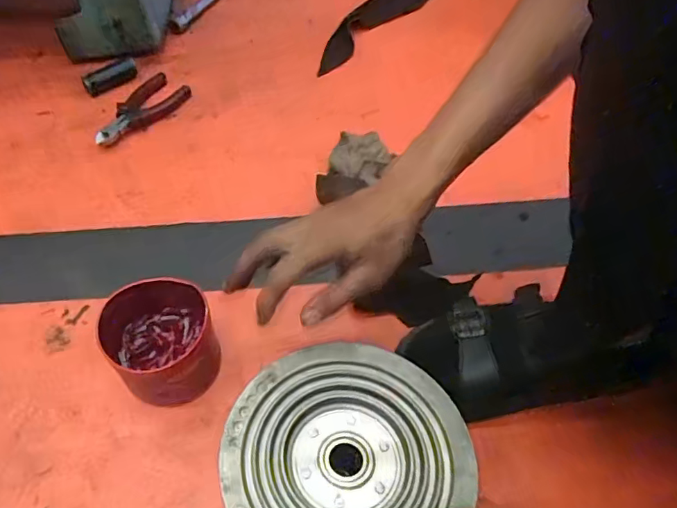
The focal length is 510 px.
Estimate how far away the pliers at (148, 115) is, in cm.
70.4
